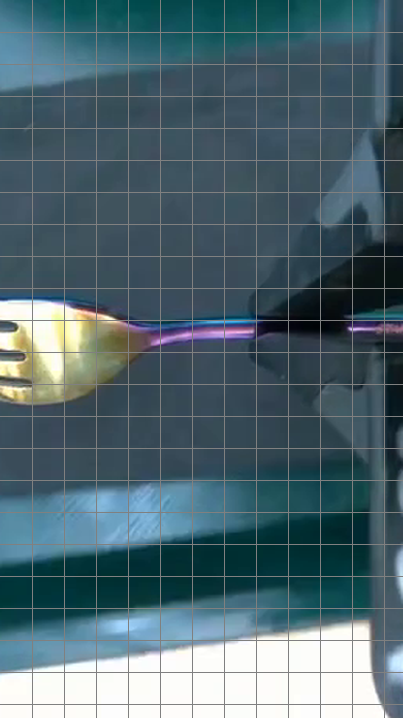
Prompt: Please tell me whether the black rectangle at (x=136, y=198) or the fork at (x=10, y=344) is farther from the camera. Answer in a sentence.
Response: The black rectangle, it's more distant.

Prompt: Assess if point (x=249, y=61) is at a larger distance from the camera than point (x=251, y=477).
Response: yes

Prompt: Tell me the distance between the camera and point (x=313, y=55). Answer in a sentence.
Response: It's 17.4 centimeters away.

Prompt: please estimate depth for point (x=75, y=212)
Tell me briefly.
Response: Around 16.5 centimeters.

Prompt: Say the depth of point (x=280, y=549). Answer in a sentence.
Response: I'd say 13.7 centimeters.

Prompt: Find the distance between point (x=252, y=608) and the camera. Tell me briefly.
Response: Close to 13.1 centimeters.

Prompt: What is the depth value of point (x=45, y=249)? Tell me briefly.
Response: Maybe 16.3 centimeters.

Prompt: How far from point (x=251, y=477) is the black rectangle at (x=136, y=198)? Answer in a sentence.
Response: I'd say 9.6 centimeters.

